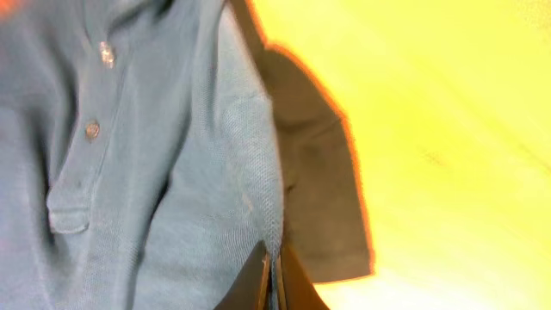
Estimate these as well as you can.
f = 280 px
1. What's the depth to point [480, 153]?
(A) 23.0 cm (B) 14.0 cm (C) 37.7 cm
(C) 37.7 cm
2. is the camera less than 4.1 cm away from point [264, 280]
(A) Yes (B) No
(B) No
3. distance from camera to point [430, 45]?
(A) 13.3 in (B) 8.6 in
(A) 13.3 in
